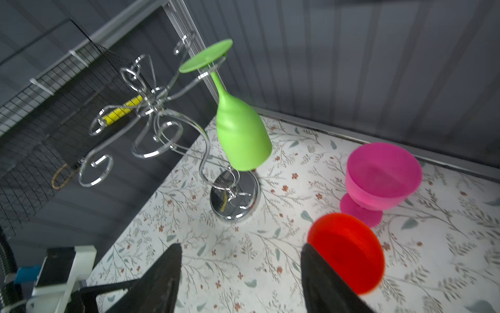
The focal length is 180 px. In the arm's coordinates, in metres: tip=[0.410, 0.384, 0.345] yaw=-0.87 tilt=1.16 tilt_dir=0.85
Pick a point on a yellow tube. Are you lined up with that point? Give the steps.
Yellow tube: pixel (118, 112)
Where the gripper would land if lowered vertically: (297, 286)
Gap right in the image: about -0.276 m
Gap up in the image: about 0.270 m
Image right, in the arm's axes = (cos(yaw), sin(yaw)) = (cos(-0.87), sin(-0.87)) = (0.645, -0.764)
Image up, in the arm's axes = (-sin(yaw), cos(yaw)) = (0.764, 0.645)
Move = gap right * image right + gap up * image up = -0.276 * (0.645, -0.764) + 0.270 * (0.764, 0.645) = (0.028, 0.385) m
Target = tip + move = (0.410, 0.384) + (0.028, 0.385) = (0.438, 0.769) m
Length of the move = sqrt(0.028^2 + 0.385^2) = 0.386 m
Lined up (within 0.02 m)? 0.386 >= 0.02, so no
